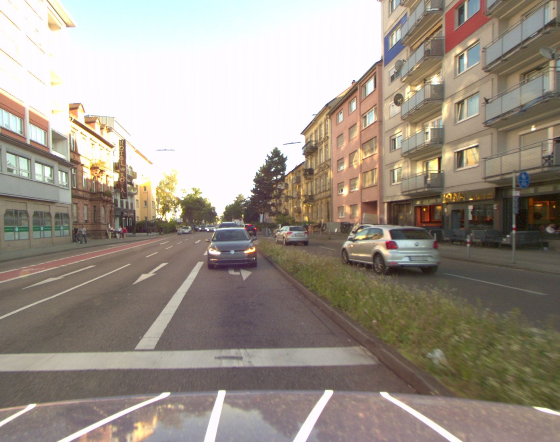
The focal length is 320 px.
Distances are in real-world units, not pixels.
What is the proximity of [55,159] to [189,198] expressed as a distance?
40.7m

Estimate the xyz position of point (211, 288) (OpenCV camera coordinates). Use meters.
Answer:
(-1.91, 1.83, 8.28)

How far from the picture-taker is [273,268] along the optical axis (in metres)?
11.4

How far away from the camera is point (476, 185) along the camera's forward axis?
66.0 feet

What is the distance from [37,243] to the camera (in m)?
22.9

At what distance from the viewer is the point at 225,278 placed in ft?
31.9

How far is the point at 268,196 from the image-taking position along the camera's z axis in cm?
6072

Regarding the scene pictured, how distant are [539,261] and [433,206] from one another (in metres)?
13.0

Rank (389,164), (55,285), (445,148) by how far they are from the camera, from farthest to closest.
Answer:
(389,164) → (445,148) → (55,285)

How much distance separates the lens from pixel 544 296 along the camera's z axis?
818cm

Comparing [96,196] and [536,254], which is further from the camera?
[96,196]

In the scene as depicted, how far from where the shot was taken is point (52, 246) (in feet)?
78.4

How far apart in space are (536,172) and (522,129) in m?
3.58

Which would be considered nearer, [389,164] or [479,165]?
[479,165]

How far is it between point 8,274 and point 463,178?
24.1 meters

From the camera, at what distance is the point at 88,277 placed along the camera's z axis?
1026 centimetres

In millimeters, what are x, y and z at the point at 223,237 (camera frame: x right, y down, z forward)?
(-2516, 716, 13342)

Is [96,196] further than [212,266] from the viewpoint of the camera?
Yes

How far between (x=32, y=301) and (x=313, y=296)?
684cm

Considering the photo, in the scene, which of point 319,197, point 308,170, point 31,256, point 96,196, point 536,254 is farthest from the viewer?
point 308,170

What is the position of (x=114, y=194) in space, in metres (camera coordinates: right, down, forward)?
(-23.91, -3.82, 41.81)

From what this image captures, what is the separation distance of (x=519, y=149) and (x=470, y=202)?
12.2 ft

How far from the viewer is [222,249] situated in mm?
10612
